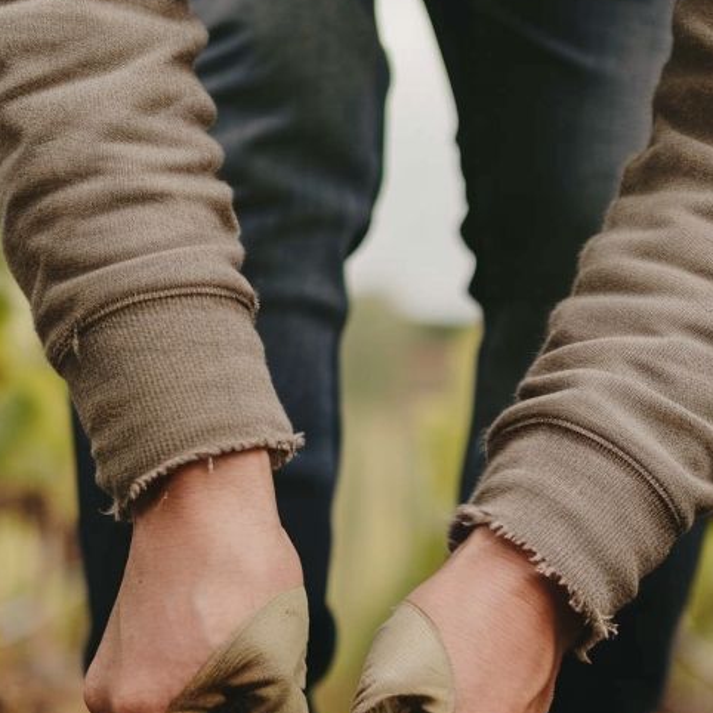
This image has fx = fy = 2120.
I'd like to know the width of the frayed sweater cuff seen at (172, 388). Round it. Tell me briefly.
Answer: Probably around 9 centimetres.
